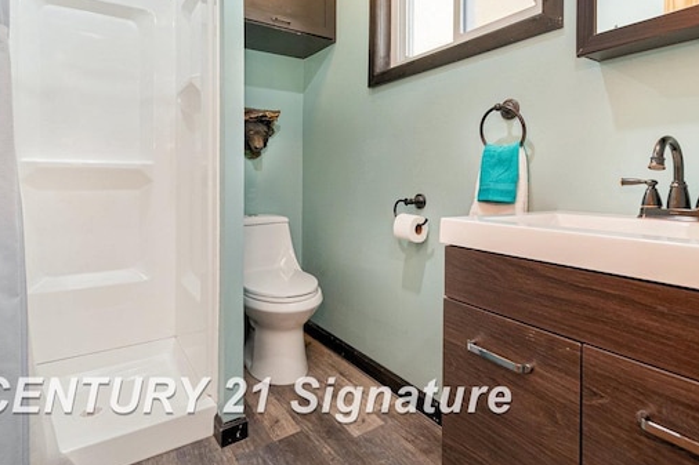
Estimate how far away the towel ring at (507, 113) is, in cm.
134.5
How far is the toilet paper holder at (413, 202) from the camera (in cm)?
169.5
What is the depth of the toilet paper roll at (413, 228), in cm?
160.8
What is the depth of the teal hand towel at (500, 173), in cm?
129.5
